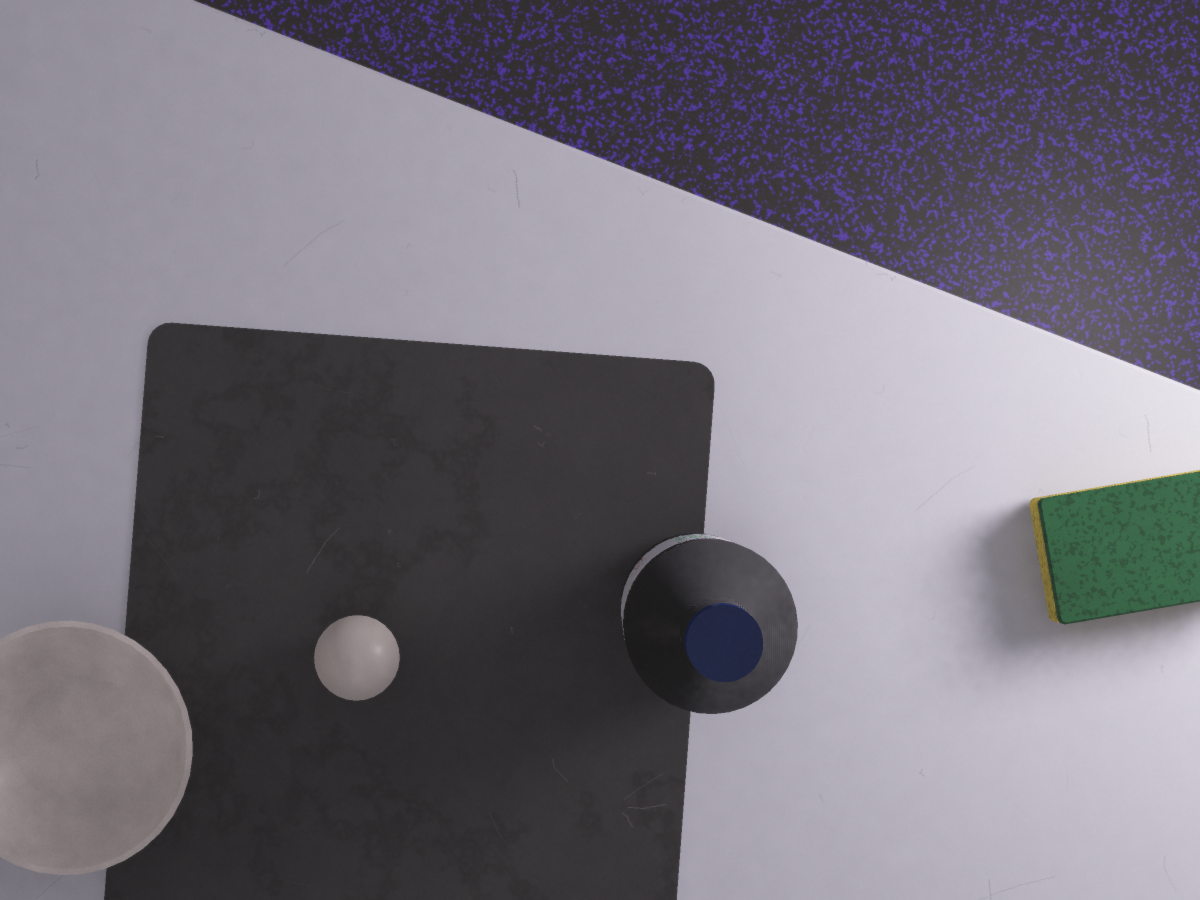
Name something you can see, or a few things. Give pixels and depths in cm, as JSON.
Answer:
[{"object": "bowl", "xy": [86, 747], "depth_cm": 122.6}, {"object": "bottle", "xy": [707, 623], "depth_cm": 93.1}]

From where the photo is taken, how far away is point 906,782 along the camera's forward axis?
4.037ft

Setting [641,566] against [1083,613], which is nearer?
[641,566]

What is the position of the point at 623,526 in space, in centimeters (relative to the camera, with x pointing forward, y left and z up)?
(123.2, -1.2, -3.9)

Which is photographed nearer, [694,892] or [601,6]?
[694,892]

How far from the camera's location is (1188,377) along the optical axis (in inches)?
78.54

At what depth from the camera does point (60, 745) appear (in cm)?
122.6

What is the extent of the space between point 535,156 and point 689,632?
38.4 cm

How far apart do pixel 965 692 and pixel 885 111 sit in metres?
0.870

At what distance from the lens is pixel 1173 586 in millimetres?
1202

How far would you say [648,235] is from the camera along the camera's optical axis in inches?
48.64

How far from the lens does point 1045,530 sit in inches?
47.35

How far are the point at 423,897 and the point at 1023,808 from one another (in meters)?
0.311

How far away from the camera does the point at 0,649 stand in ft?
3.924

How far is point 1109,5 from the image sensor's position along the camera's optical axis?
2.001 m

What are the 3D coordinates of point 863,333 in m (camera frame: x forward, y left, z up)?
(1.235, -0.136, 0.060)

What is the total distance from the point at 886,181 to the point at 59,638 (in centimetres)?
99.5

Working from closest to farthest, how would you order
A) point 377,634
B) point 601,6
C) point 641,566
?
point 641,566, point 377,634, point 601,6
